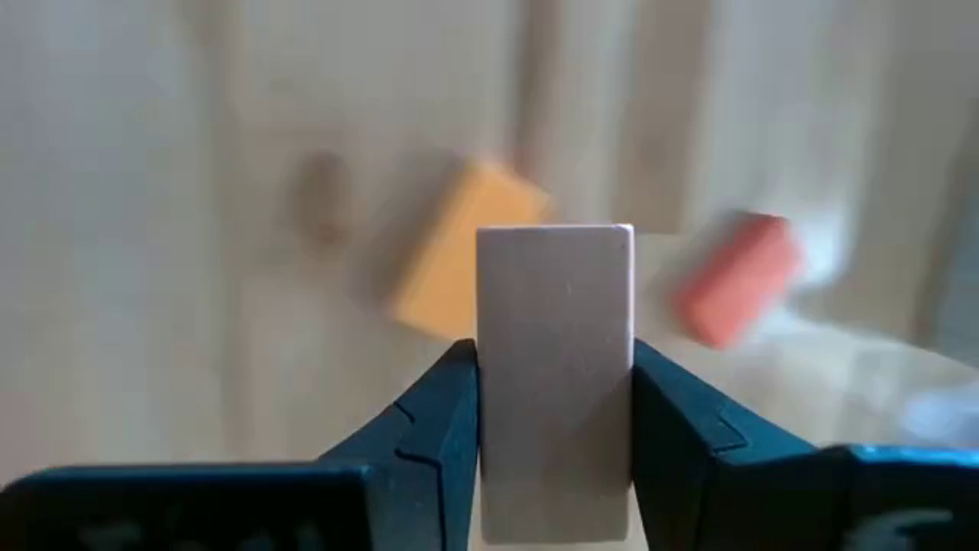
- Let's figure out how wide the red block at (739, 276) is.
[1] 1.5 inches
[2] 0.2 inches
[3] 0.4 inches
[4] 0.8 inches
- [1]
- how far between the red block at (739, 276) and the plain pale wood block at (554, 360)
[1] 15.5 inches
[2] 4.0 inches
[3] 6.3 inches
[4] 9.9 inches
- [3]
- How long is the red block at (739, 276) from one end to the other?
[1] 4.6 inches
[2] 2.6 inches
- [2]
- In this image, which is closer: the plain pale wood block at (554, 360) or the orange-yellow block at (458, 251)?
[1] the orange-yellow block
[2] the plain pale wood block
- [2]
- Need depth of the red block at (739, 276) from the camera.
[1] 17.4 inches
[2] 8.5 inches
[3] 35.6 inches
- [2]
